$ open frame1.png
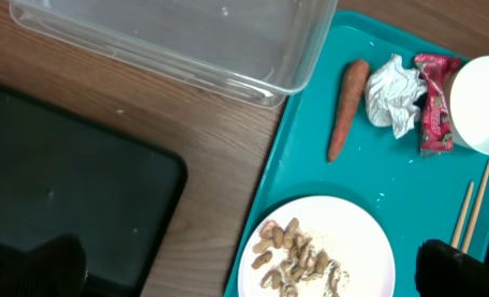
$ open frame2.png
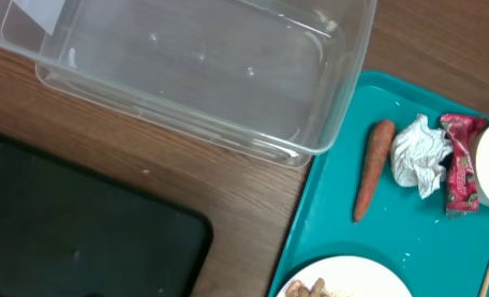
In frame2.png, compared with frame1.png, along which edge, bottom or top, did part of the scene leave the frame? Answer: bottom
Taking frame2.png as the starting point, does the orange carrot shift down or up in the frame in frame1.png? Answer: up
